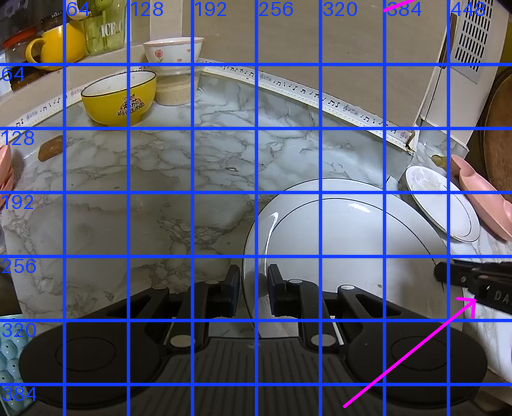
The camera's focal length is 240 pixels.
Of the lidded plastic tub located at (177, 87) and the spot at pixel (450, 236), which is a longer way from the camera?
the lidded plastic tub located at (177, 87)
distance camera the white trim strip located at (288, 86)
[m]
0.353 metres
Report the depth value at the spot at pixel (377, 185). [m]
0.303 metres
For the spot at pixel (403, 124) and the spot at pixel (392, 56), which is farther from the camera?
the spot at pixel (403, 124)
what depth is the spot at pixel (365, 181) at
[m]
0.305 metres
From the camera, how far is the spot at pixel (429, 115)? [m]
0.402 metres
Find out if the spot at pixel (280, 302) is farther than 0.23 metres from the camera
no
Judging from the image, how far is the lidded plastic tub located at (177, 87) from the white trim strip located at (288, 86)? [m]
0.204 metres
